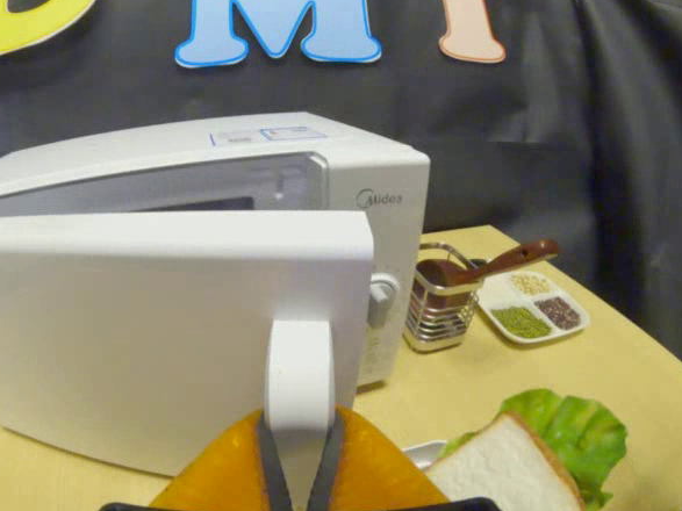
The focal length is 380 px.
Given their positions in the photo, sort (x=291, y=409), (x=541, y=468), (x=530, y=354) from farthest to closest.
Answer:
1. (x=530, y=354)
2. (x=541, y=468)
3. (x=291, y=409)

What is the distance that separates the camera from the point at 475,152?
0.709 meters

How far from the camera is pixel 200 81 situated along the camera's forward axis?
517mm

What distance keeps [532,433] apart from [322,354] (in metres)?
0.168

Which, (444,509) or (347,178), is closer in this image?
(444,509)

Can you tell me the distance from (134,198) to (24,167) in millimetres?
139

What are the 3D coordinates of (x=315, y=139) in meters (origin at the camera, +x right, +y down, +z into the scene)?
(-0.018, -0.100, 0.270)

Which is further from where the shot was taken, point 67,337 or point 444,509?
point 67,337

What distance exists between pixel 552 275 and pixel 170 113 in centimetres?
72.1

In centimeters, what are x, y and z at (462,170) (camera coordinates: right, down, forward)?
(25.4, -19.6, 71.7)

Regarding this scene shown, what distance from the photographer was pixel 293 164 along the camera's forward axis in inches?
9.68

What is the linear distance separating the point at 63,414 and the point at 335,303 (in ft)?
0.705

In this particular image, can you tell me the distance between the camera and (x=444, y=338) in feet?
1.418

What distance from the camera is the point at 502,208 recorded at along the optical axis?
759 millimetres

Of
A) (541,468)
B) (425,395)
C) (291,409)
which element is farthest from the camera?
(425,395)

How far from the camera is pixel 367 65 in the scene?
0.599 metres

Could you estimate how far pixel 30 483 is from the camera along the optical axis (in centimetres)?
19.8

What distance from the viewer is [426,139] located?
26.97 inches

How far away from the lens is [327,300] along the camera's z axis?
14.0cm

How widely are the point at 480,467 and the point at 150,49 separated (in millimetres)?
711

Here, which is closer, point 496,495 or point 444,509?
point 444,509

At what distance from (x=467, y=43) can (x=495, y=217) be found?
429 millimetres

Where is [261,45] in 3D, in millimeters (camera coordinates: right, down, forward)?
(-123, -405, 527)
